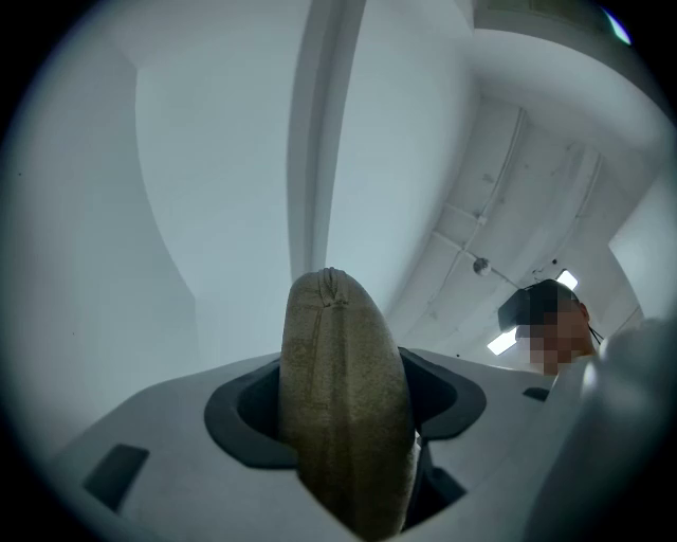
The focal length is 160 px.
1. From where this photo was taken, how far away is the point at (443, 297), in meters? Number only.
2.228
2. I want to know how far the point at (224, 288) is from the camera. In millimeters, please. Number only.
805
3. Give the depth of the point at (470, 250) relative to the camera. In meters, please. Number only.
1.683
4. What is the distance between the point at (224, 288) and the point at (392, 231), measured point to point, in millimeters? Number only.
1253
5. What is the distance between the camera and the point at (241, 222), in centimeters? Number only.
66.4
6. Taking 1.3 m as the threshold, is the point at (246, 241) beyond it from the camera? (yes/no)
no
